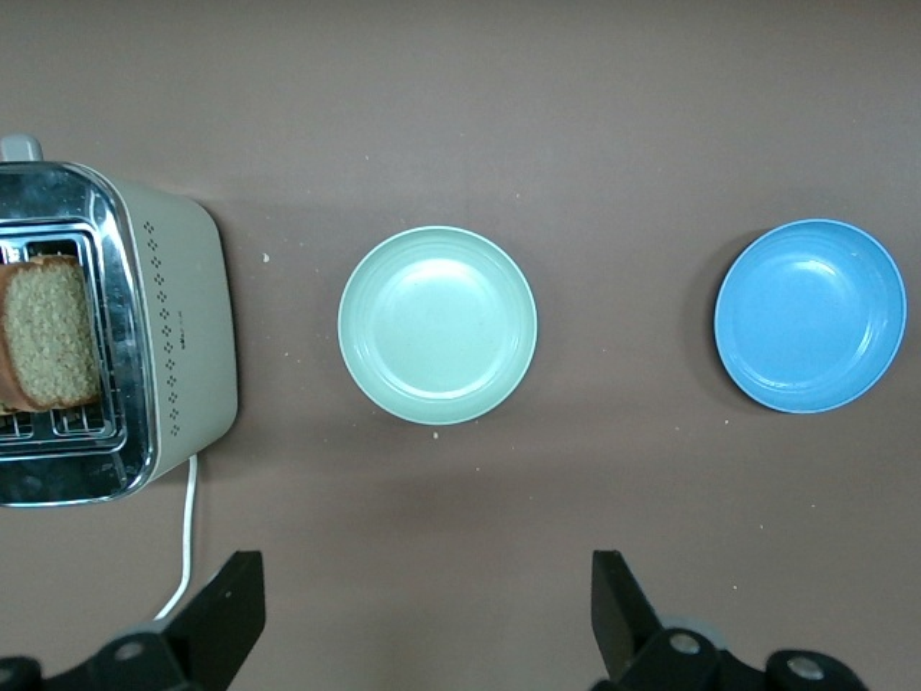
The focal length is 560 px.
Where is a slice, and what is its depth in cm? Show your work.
Position in the image: (49, 366)
Opposite edges: (49, 256), (49, 409)
Apparent span = 409 - 256 = 153 px
Actual span ≈ 10.5 cm
Depth = focal length · actual span / apparent span = 560 · 10.5 / 153 = 38.4 cm
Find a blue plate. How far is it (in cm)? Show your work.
Position in the image: (810, 303)
Opposite edges: (810, 219), (810, 412)
Apparent span = 412 - 219 = 193 px
Actual span ≈ 19.6 cm
Depth = focal length · actual span / apparent span = 560 · 19.6 / 193 = 56.9 cm
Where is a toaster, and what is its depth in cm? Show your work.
Position in the image: (146, 245)
Opposite edges: (118, 180), (118, 497)
Apparent span = 497 - 180 = 317 px
Actual span ≈ 23.3 cm
Depth = focal length · actual span / apparent span = 560 · 23.3 / 317 = 41.2 cm
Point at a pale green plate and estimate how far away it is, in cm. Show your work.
Position in the image: (436, 308)
Opposite edges: (338, 325), (536, 325)
Apparent span = 536 - 338 = 198 px
Actual span ≈ 19.6 cm
Depth = focal length · actual span / apparent span = 560 · 19.6 / 198 = 55.4 cm
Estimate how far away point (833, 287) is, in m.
0.567
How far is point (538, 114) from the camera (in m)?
0.553
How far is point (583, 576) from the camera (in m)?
0.614
